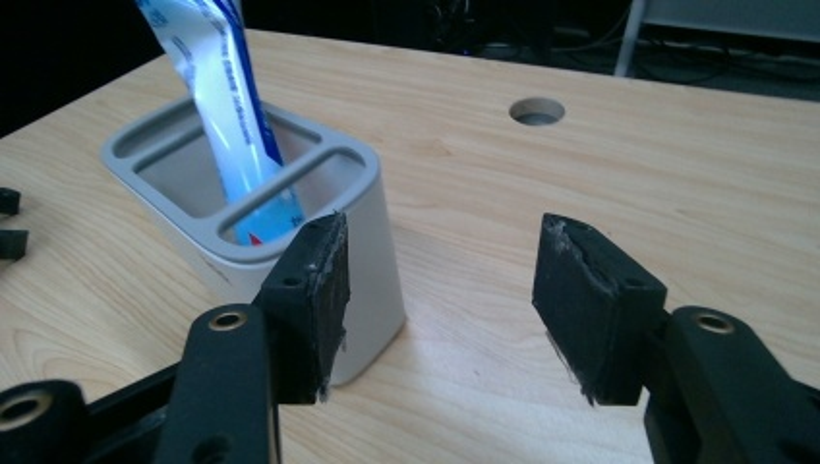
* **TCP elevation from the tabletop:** 13.1 centimetres
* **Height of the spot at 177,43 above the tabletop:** 15.1 centimetres
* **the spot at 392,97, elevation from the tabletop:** 0.0 centimetres
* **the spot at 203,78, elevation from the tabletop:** 14.0 centimetres
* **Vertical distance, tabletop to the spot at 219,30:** 15.5 centimetres
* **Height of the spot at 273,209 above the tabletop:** 9.7 centimetres
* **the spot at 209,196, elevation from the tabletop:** 7.8 centimetres
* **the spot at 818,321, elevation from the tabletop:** 0.0 centimetres
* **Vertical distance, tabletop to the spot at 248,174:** 11.0 centimetres
